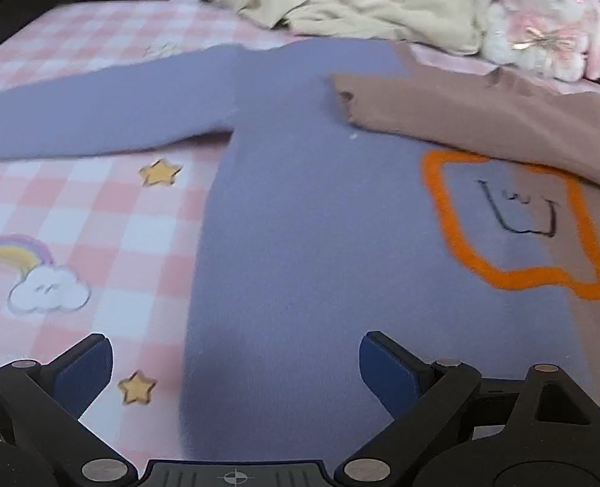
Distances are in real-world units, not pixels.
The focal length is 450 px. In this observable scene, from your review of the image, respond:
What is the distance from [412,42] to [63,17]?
0.419 metres

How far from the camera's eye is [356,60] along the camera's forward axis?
1.216ft

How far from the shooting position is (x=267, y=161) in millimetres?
268

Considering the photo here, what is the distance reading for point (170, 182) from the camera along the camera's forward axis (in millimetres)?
260

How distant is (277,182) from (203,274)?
0.078 meters

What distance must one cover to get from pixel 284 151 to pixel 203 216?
6.9cm

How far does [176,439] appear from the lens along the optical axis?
0.162 m

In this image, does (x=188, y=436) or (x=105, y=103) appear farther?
(x=105, y=103)

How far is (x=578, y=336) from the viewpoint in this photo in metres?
0.207

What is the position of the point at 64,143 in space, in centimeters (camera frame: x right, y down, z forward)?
(-16.1, -6.9, 27.3)

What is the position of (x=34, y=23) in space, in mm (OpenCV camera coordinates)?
(-315, -270, 427)

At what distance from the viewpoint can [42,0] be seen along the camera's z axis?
1.455ft

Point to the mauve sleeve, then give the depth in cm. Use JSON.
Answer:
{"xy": [476, 111], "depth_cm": 33.0}

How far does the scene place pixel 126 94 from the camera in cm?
31.6

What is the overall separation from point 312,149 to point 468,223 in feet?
0.354

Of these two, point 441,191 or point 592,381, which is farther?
point 441,191

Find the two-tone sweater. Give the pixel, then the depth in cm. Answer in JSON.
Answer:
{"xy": [296, 201], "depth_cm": 24.9}

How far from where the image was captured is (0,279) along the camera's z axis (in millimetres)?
197
